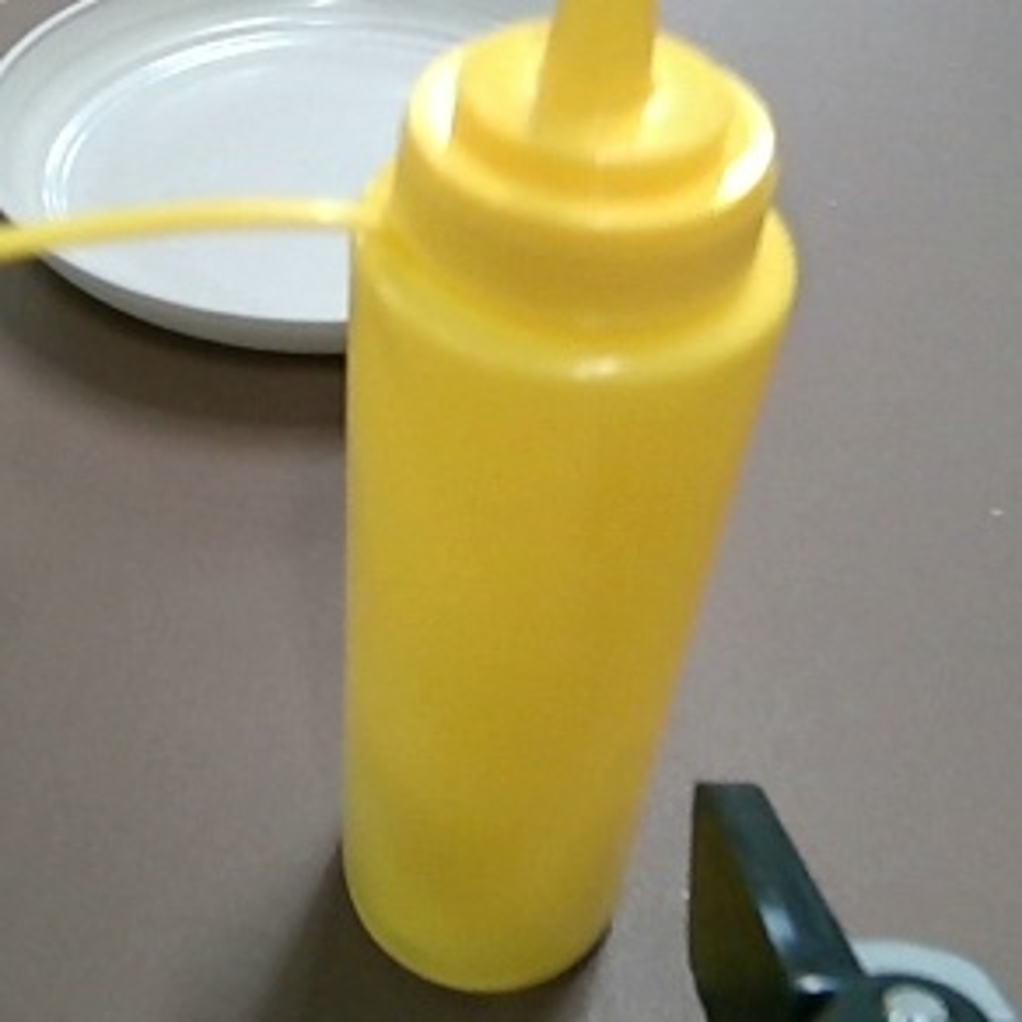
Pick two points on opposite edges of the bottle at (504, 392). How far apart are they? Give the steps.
True span ≈ 4.4 cm
Edges: (348, 392), (764, 392)
Span in pixels = 764 − 348 = 416 px
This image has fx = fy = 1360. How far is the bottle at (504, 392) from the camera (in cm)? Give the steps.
Distance from the camera = focal length × true span ÷ span in pixels = 1360 × 4.4 ÷ 416 = 14.4 cm
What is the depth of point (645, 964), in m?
0.220
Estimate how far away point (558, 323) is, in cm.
12.7
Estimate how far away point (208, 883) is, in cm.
22.9
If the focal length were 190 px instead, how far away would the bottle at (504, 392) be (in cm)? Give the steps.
Distance from the camera = focal length × true span ÷ span in pixels = 190 × 4.4 ÷ 416 = 2.0 cm
